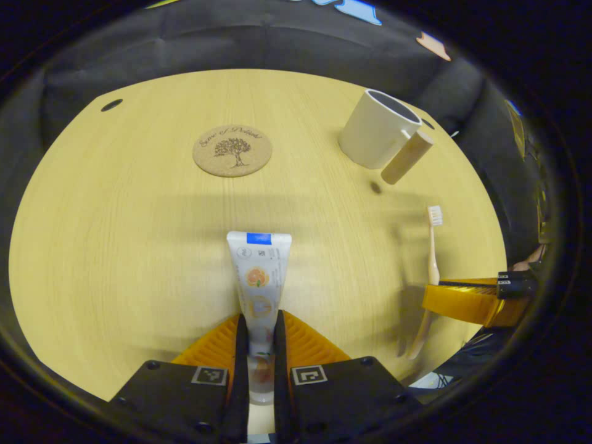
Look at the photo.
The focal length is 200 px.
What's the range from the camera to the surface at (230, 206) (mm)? 174
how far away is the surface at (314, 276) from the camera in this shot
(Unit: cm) 16.8
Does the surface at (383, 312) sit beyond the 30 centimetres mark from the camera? No.
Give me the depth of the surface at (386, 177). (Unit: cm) 20.3
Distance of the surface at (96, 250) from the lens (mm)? 117
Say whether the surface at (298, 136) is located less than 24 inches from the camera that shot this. Yes.
